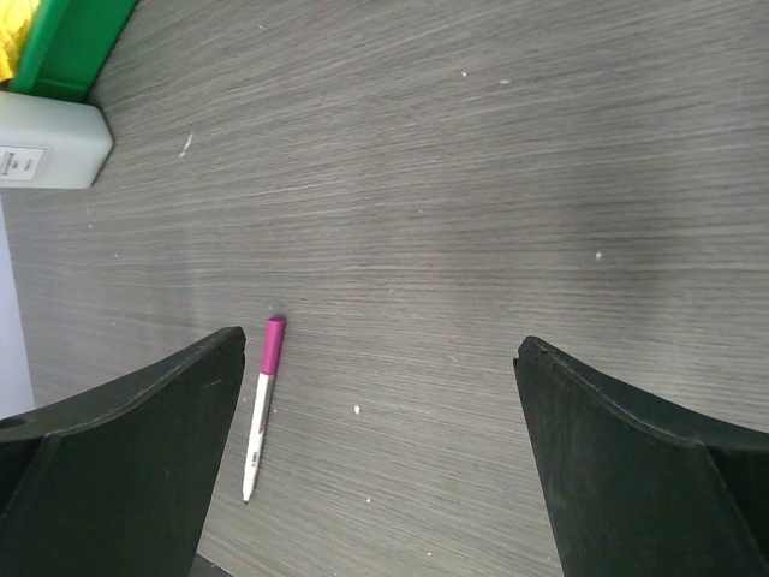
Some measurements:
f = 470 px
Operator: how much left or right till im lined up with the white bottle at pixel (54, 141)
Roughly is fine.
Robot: Roughly 27 centimeters left.
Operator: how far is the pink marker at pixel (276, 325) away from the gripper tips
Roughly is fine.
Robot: The gap is 19 centimeters.
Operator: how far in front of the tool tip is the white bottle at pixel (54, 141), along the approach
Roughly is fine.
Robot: 26 centimeters ahead.
